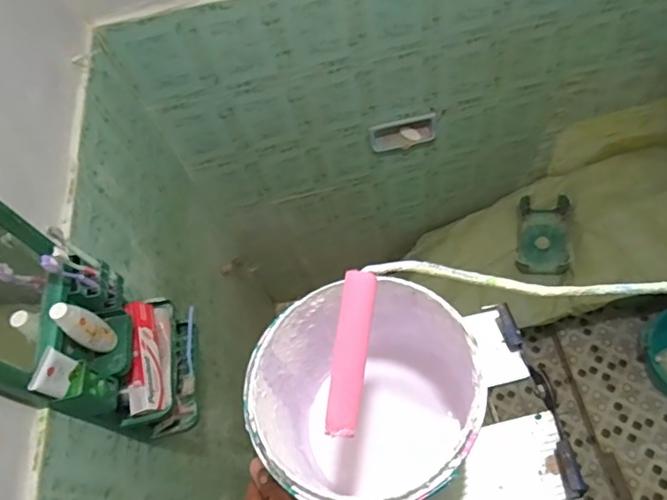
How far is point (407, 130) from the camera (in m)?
1.675
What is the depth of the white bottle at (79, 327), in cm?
81.2
